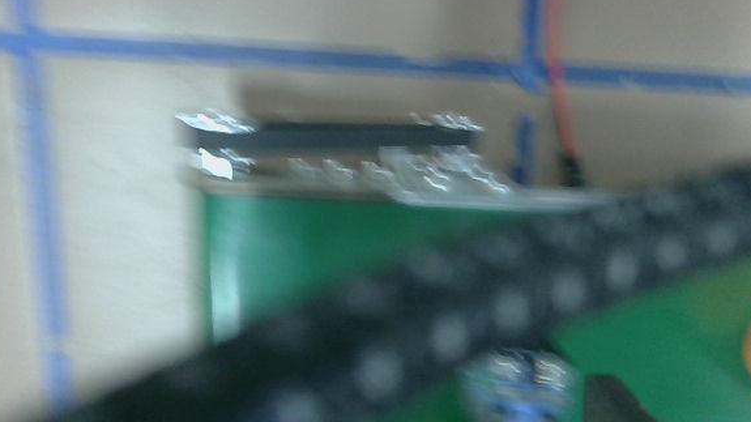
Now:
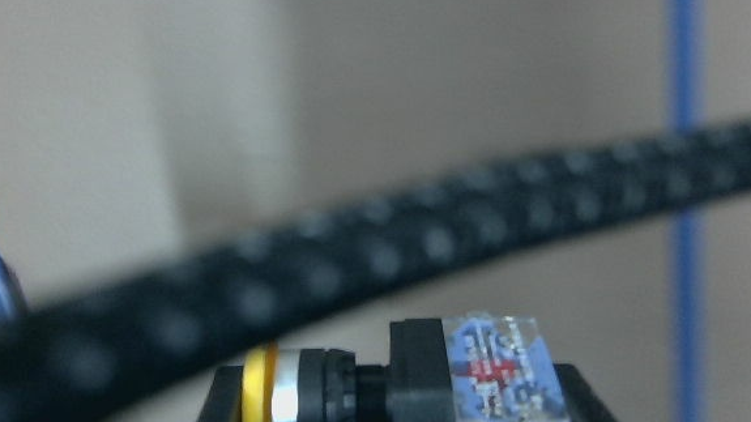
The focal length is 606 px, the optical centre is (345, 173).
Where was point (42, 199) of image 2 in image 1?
out of view
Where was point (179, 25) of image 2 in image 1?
out of view
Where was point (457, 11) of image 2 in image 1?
out of view
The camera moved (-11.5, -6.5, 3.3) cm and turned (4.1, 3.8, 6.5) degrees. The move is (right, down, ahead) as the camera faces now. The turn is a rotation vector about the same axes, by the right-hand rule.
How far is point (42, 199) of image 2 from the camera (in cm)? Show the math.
Same point in image 1: out of view, so can't triangulate
Depth ~ 25.3 cm
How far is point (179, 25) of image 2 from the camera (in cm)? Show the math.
Same point in image 1: out of view, so can't triangulate
Depth ~ 24.6 cm
